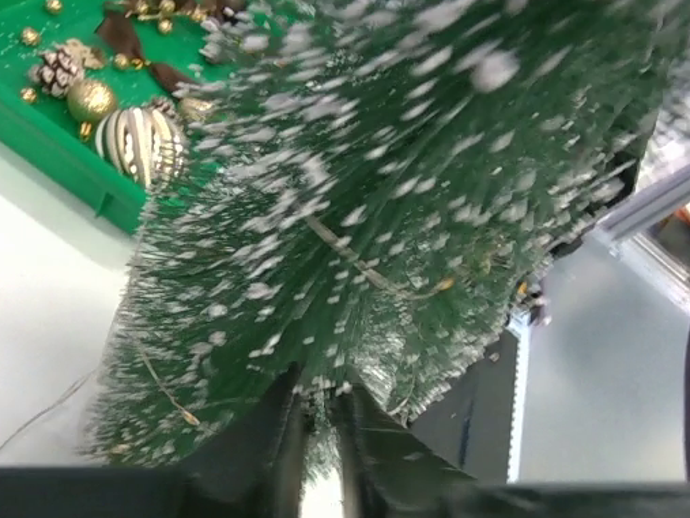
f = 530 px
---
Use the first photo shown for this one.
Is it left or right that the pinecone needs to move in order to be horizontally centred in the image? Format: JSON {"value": "right"}
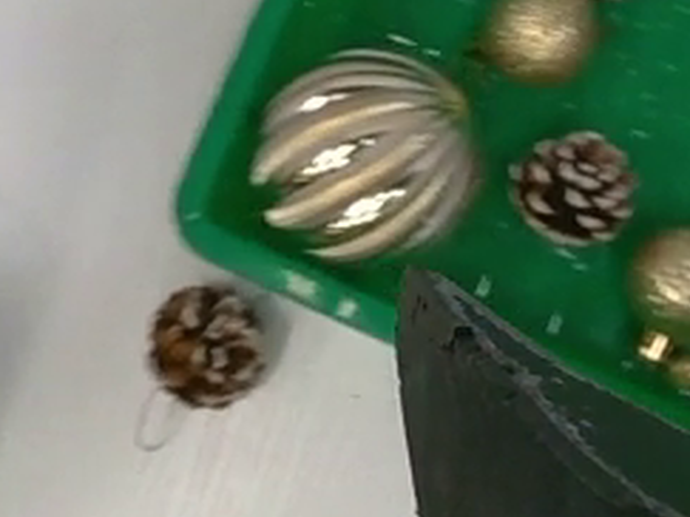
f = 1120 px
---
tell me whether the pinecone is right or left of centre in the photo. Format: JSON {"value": "right"}
